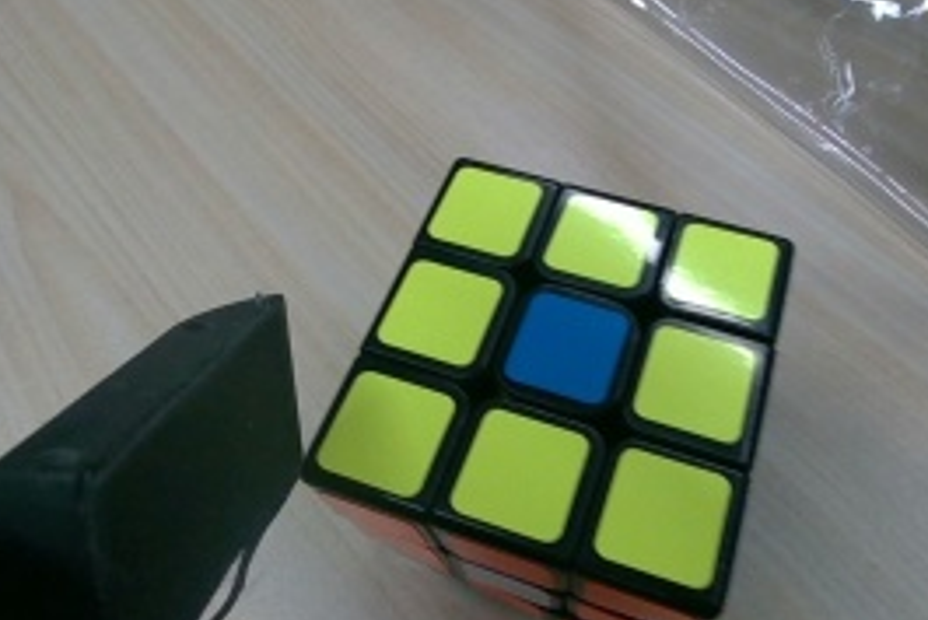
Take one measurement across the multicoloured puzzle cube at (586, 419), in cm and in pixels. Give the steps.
Physical size: about 5.4 cm
Opposite edges: (359, 363), (750, 460)
Apparent size = sqrt((750 - 359)^2 + (460 - 363)^2) = 403 px
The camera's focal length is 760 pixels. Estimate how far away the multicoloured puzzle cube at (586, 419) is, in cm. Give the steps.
Depth = focal length * physical size / apparent size = 760 * 5.4 / 403 = 10.2 cm
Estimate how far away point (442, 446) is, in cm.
10.0
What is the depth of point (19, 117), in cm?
20.6
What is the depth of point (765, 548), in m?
0.147
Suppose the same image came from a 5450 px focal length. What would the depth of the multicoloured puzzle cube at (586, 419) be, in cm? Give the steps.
Depth = focal length * physical size / apparent size = 5450 * 5.4 / 403 = 73.0 cm
